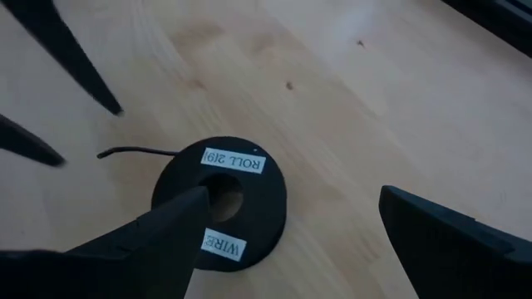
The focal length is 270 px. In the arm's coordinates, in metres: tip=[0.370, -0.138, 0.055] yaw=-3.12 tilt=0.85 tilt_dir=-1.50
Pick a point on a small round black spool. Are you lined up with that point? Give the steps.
Small round black spool: pixel (255, 225)
Where the gripper would land if lowered vertically: (291, 226)
Gap right in the picture ≈ -0.017 m
Gap up in the picture ≈ -0.007 m
Picture right, in the arm's axes = (cos(yaw), sin(yaw)) = (cos(-3.12), sin(-3.12)) = (-1.000, -0.022)
Picture up, in the arm's axes = (-sin(yaw), cos(yaw)) = (0.022, -1.000)
Move = gap right × picture right + gap up × picture up = -0.017 × (-1.000, -0.022) + (-0.007) × (0.022, -1.000) = (0.017, 0.007) m
Goal = tip + move = (0.370, -0.138) + (0.017, 0.007) = (0.387, -0.131) m
Length of the move = √(0.017² + 0.007²) = 0.018 m
Lined up (within 0.02 m)? 0.018 < 0.02, so yes
